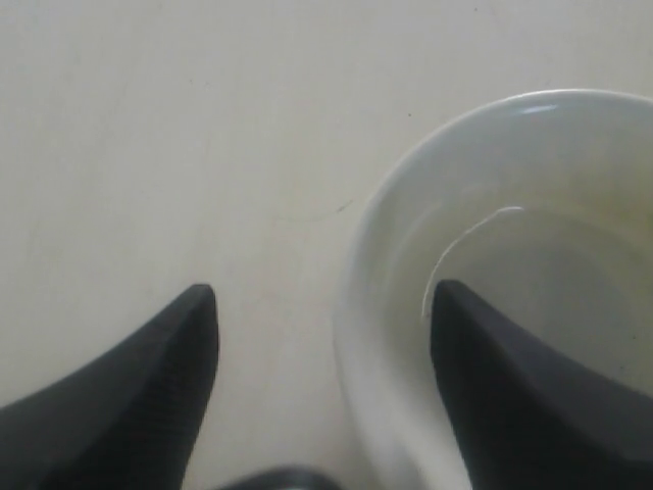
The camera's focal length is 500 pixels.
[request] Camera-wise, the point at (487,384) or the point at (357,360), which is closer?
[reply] point at (487,384)
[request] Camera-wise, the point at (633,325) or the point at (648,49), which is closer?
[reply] point at (633,325)
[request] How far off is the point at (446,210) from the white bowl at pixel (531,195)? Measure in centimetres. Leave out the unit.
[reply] 3.1
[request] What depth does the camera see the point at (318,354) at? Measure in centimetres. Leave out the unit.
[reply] 18.3
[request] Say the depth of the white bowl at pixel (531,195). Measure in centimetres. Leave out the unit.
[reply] 18.9
